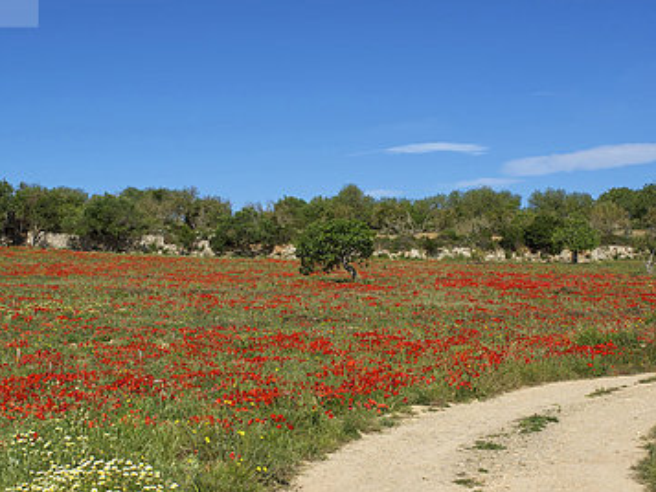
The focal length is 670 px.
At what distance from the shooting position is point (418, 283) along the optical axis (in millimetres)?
44584

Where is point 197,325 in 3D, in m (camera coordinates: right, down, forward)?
(-4.67, 2.88, 23.72)

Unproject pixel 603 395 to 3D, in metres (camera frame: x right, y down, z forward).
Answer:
(6.66, 3.64, 16.25)

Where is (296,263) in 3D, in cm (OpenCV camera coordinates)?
(-336, 192, 7110)

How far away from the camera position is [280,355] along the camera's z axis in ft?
60.3

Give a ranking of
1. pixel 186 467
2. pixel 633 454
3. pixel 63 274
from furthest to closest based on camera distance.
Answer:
pixel 63 274 > pixel 633 454 > pixel 186 467

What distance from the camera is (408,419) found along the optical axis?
13760 mm

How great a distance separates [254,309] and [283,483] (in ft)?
63.2

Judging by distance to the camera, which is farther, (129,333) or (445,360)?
(129,333)

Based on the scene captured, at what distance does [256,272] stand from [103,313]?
2740 cm

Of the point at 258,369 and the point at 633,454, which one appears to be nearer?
the point at 633,454

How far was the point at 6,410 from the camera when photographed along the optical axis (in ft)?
38.1

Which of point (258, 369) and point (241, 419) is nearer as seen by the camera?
point (241, 419)

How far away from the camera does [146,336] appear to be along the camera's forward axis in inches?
823

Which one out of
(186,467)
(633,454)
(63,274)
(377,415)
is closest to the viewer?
(186,467)

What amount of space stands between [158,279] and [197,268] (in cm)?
1178

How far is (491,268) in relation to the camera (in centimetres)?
6474

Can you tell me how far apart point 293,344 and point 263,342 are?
101 cm

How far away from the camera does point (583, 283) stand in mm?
44941

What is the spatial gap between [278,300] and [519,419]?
1994 centimetres

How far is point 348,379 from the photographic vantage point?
15390 millimetres

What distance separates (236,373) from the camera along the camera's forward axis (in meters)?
15.7

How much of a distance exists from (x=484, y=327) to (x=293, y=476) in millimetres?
15629
